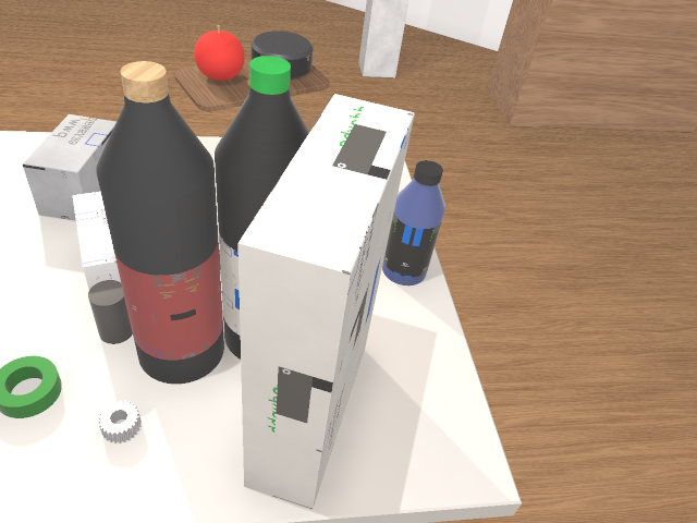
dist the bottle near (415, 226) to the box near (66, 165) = 419 mm
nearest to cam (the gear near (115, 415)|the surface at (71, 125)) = The gear near (115, 415)
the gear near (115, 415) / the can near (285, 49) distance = 510 mm
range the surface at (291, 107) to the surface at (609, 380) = 1295 mm
